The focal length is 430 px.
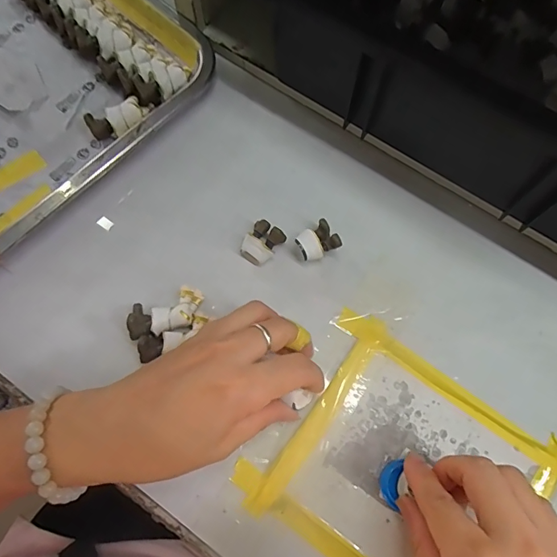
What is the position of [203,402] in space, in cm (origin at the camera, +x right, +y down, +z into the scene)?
(-3.4, 5.7, 19.5)

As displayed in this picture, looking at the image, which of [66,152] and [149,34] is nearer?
[66,152]

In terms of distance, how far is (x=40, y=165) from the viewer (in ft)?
1.053

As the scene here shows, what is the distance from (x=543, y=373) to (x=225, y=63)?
326mm

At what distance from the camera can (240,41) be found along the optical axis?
35.3cm

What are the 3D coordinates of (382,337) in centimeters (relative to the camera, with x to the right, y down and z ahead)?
(7.1, 4.0, 28.5)

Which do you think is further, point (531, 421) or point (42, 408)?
point (531, 421)

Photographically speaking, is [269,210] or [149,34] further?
[149,34]

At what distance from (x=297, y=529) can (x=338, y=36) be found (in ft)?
1.088

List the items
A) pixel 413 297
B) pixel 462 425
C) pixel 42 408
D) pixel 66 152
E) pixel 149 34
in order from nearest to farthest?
1. pixel 42 408
2. pixel 462 425
3. pixel 413 297
4. pixel 66 152
5. pixel 149 34

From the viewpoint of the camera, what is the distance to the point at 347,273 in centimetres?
30.3

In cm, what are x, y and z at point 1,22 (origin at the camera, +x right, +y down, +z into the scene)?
(-22.7, -20.9, 36.6)

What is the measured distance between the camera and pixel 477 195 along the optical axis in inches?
12.58

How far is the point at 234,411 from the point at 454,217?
0.737 ft

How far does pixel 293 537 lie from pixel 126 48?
1.178 feet

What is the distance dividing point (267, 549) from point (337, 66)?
0.331 m

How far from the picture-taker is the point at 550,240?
0.306 m

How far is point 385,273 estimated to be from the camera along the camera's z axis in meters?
0.303

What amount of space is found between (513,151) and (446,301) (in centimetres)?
12.4

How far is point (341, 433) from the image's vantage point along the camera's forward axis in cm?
26.5

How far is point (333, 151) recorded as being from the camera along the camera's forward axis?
0.335 m

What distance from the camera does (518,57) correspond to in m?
0.334

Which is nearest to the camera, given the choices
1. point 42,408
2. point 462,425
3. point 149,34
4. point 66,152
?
point 42,408
